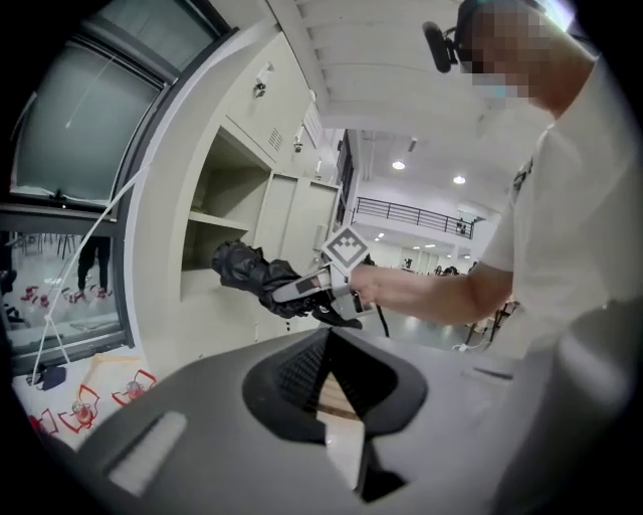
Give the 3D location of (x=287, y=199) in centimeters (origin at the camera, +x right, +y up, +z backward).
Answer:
(-12.3, 19.8, -50.1)

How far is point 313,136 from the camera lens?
2.181ft

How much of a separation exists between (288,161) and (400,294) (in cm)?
60.9

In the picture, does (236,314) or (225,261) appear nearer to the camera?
(225,261)

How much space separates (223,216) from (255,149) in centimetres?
32.1

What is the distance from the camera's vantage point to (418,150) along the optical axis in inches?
151.51

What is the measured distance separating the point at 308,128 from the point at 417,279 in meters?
0.786

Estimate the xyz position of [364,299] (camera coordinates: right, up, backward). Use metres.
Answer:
(0.075, -0.079, -0.267)

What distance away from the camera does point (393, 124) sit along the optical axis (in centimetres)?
130.0

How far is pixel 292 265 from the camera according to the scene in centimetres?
51.8

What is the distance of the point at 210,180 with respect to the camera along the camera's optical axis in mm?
589

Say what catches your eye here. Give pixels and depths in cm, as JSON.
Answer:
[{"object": "umbrella", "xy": [249, 273], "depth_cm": 26.8}]

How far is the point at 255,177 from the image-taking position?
51.7cm

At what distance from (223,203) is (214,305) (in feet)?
1.408

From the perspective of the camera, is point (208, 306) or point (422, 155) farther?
point (422, 155)

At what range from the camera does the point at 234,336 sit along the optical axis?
457 millimetres

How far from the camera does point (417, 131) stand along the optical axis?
4.134 feet

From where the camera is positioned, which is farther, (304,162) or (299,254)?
(304,162)
